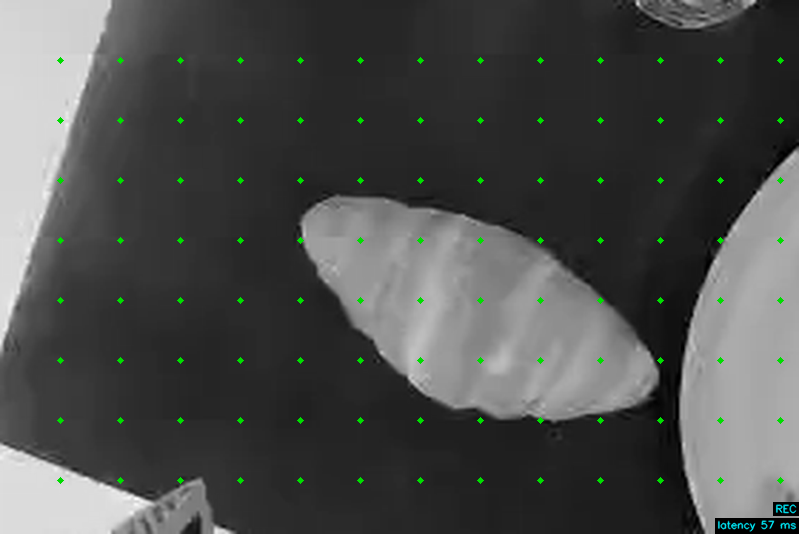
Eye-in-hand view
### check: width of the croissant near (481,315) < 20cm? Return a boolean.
true

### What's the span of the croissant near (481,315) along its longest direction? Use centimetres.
about 13.9cm

